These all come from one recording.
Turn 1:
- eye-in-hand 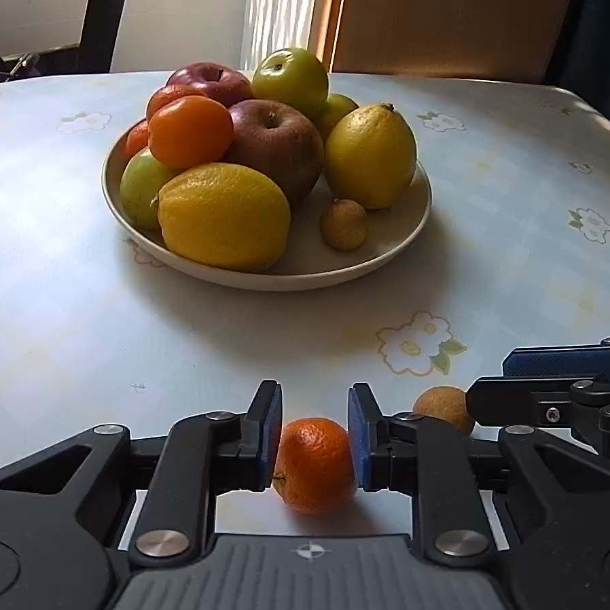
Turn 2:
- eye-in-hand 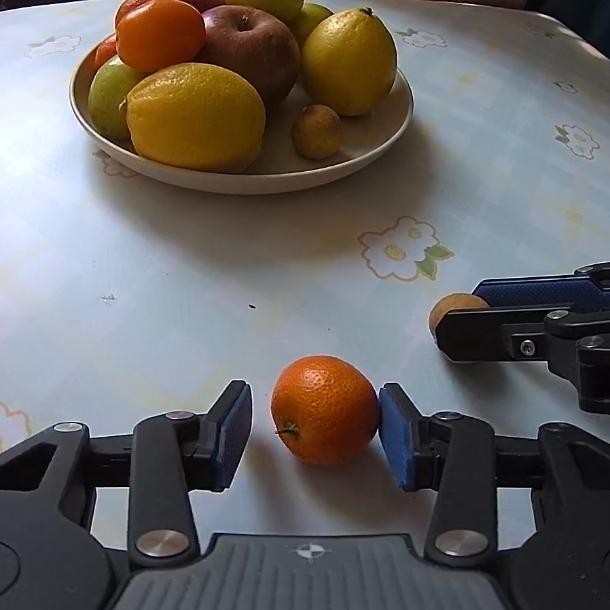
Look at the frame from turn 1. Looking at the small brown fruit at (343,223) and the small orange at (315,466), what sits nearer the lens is the small orange.
